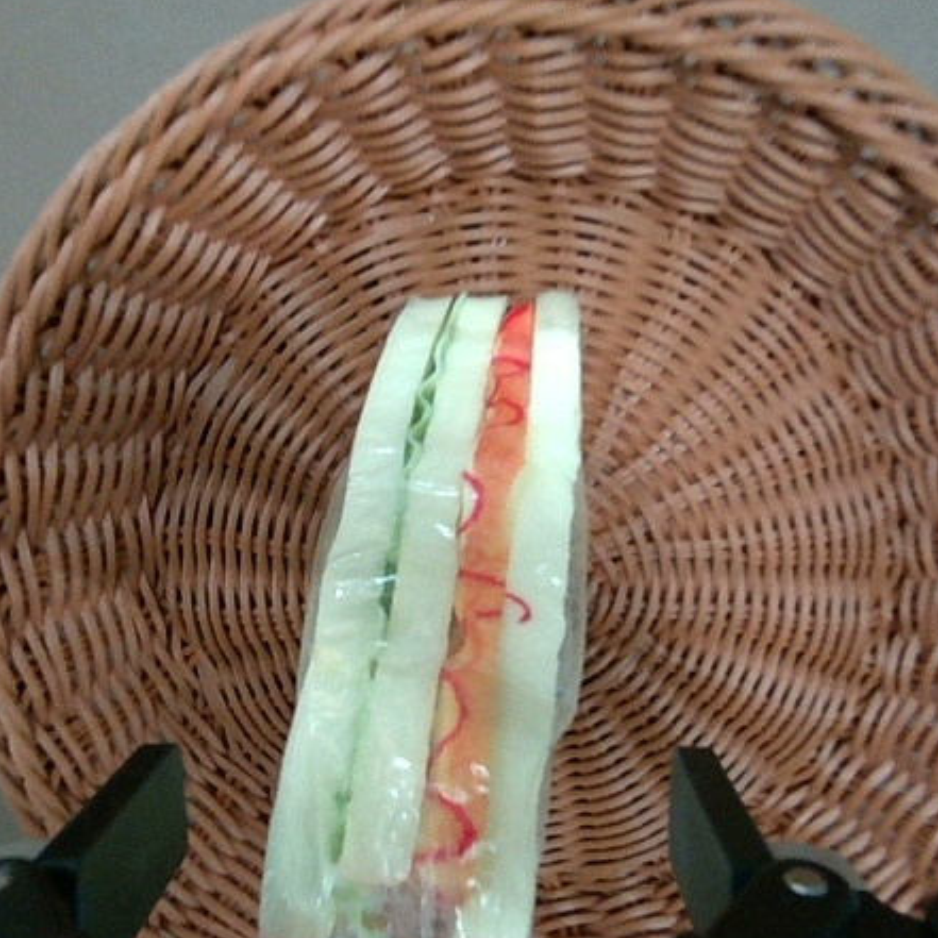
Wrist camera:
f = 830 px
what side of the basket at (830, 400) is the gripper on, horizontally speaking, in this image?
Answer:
left
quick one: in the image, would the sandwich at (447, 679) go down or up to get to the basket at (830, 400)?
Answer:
up
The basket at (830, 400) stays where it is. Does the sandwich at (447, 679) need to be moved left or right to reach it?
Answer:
right
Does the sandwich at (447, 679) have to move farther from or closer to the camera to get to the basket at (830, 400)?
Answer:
farther
